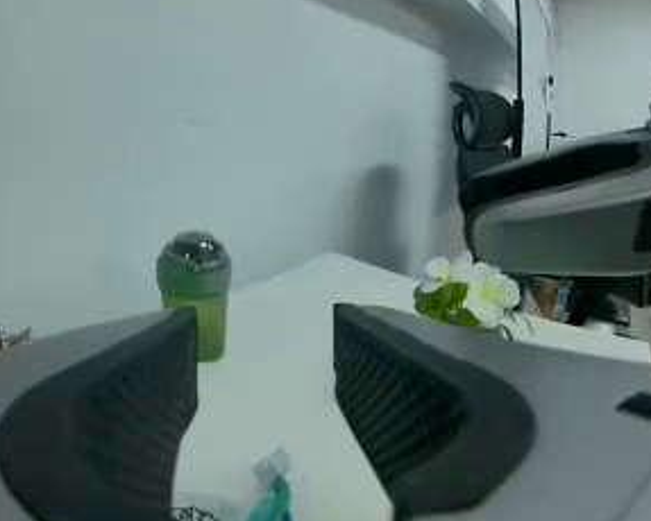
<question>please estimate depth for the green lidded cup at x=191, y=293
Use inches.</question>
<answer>14.2</answer>
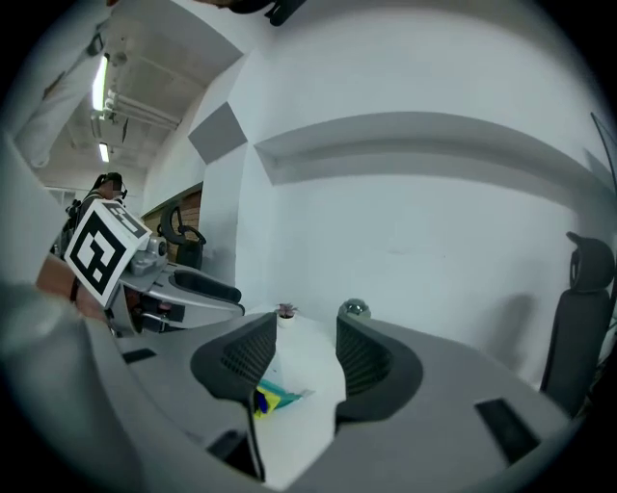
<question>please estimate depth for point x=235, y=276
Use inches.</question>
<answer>22.2</answer>
